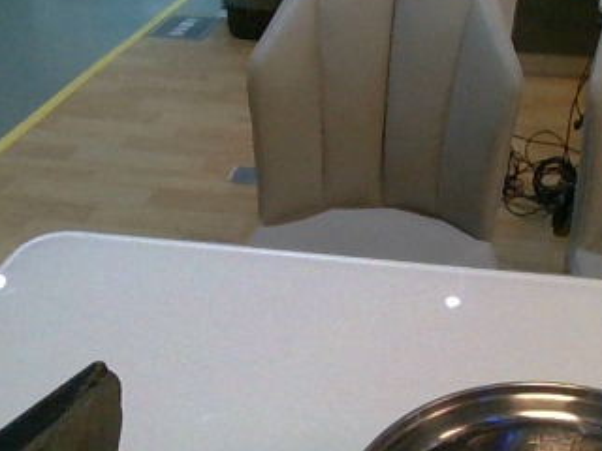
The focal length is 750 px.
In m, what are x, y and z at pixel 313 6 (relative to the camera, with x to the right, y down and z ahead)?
(0.023, -0.390, 1.346)

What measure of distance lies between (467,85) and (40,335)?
0.879 m

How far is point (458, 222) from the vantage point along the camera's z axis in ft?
4.597

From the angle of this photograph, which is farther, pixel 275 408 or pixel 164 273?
pixel 164 273

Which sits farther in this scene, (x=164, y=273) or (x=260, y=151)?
(x=260, y=151)

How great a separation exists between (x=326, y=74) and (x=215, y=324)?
31.29 inches

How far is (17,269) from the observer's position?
2.554 ft

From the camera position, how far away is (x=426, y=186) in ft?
4.731

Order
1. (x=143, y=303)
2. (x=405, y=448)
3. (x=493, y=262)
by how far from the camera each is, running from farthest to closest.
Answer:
(x=493, y=262) → (x=143, y=303) → (x=405, y=448)

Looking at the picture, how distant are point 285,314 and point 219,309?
2.48 inches

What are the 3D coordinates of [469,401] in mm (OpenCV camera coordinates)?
(90, 94, 395)

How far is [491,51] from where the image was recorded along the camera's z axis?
1248 mm

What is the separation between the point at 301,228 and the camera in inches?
56.07

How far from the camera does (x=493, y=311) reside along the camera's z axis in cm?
70.9

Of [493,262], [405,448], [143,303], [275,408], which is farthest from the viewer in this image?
[493,262]

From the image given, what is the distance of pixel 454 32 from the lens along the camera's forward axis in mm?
1309

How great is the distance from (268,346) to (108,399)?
0.581m

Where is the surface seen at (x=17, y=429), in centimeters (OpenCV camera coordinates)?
(-3.1, 2.3, 8.6)

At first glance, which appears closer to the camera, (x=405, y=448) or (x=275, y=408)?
(x=405, y=448)

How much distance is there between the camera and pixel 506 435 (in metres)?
0.390

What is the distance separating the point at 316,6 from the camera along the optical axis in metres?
1.349

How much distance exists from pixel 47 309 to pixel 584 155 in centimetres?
94.1

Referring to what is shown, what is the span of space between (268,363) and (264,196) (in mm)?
799
